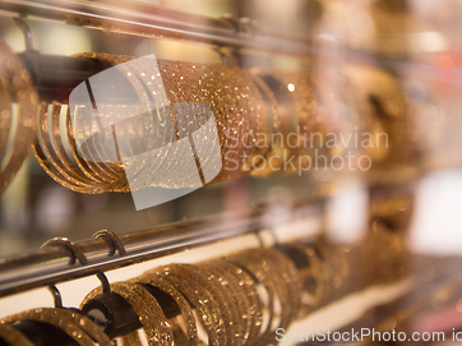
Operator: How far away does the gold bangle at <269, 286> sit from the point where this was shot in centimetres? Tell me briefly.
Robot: Relative to the camera, the gold bangle at <269, 286> sits at a depth of 44.5cm.
